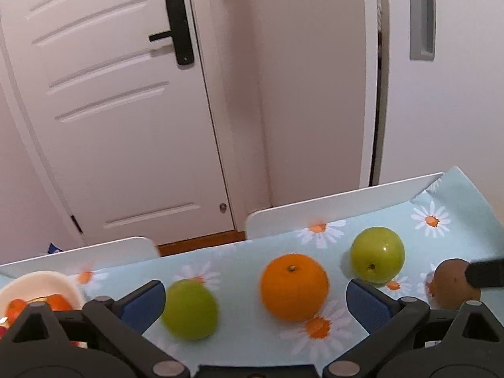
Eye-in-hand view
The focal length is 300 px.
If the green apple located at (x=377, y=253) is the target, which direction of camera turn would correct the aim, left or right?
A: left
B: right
B

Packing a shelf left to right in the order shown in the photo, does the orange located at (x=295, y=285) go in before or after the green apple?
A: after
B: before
B

